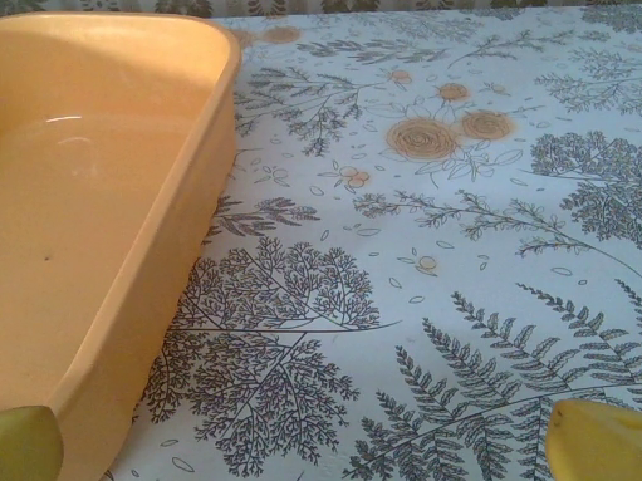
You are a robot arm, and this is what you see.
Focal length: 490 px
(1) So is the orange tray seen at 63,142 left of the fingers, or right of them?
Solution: Left
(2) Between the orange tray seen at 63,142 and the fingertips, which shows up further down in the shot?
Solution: The fingertips
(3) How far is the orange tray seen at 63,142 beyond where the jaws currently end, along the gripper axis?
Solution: ~21.5 cm
